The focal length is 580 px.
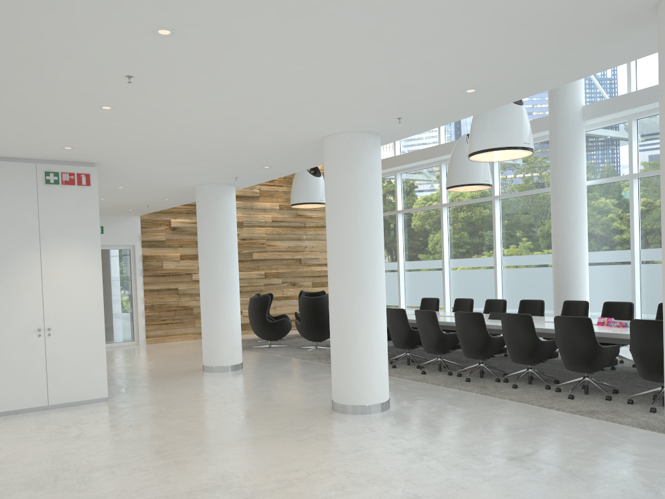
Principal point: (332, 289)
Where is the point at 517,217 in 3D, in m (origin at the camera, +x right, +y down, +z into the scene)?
(4.18, -1.61, 12.97)

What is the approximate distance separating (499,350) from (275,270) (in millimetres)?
8886

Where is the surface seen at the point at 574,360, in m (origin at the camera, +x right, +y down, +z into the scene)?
(2.82, 0.83, 6.71)

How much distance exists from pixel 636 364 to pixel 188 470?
186 inches

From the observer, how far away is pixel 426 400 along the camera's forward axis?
6915mm

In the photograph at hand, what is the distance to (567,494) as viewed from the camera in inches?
155

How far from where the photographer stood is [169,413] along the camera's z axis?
673 cm

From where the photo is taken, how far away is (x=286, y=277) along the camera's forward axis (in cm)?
1596

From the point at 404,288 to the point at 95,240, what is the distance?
9.89 metres

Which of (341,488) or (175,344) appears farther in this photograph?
(175,344)

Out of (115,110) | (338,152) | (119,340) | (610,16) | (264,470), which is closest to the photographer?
(610,16)

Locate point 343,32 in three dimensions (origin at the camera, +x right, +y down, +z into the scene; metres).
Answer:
(0.07, -1.63, 3.66)

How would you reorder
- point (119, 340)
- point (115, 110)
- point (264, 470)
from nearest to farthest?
point (264, 470), point (115, 110), point (119, 340)

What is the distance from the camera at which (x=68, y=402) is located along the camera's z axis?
23.9 feet

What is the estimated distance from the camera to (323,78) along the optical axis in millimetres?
4531

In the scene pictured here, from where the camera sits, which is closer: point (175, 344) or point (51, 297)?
point (51, 297)

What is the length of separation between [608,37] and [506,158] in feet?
13.8

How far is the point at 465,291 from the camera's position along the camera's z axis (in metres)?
14.3

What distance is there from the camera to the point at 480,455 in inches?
190

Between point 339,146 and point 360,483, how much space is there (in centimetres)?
361

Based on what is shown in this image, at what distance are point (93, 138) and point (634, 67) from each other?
9.65m

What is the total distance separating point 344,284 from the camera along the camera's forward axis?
6.35m

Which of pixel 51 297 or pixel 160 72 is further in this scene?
pixel 51 297
